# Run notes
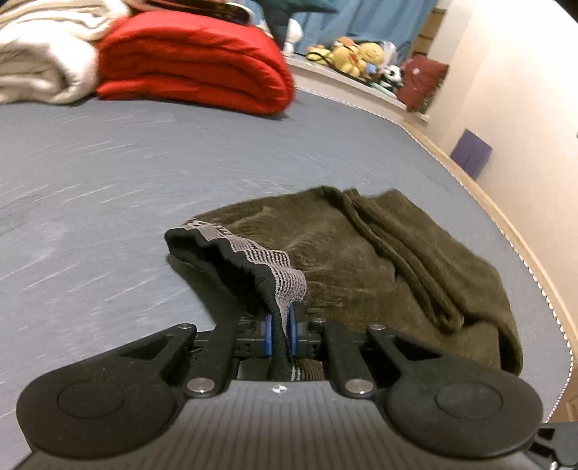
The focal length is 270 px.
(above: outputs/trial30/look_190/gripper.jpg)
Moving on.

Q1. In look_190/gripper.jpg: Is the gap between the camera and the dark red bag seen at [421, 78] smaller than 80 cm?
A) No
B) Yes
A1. A

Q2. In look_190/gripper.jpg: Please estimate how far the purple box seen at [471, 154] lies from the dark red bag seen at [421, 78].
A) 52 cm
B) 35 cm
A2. A

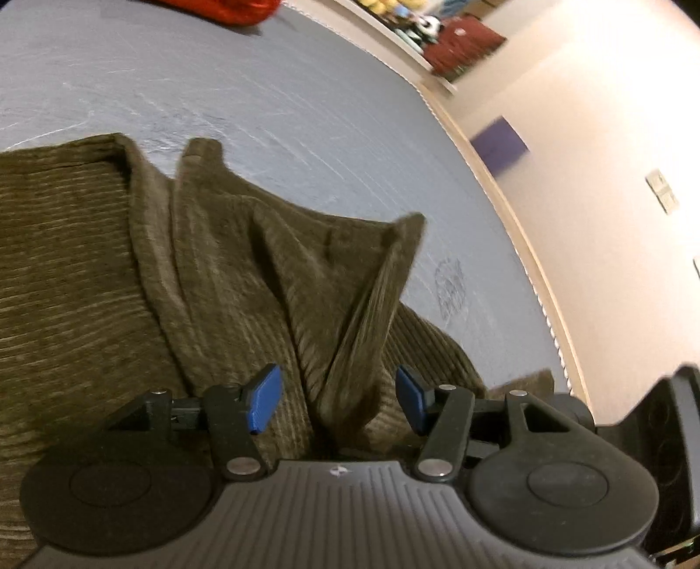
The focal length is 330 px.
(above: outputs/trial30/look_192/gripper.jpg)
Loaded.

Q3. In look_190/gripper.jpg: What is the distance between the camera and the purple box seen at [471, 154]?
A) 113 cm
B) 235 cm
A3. A

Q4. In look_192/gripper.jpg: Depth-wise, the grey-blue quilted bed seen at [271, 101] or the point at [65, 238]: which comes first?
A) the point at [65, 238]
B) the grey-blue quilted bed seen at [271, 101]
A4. A

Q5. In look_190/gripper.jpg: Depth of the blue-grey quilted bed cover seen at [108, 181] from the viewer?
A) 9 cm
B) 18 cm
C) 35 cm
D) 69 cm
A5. C

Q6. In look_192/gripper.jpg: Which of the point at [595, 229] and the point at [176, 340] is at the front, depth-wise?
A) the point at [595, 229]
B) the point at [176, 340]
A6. B

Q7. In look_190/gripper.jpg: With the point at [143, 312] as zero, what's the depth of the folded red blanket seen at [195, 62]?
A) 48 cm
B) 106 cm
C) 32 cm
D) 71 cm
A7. C

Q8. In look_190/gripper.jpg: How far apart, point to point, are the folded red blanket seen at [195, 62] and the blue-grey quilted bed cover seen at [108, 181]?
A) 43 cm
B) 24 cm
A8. A

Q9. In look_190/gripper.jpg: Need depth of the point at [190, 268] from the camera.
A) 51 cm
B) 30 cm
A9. B

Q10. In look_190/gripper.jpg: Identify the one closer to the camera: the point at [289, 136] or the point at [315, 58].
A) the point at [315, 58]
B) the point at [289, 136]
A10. B

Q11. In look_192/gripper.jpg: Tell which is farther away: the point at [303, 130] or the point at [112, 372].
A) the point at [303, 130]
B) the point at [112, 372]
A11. A

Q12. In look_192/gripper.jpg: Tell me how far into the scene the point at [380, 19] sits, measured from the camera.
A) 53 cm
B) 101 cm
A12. B

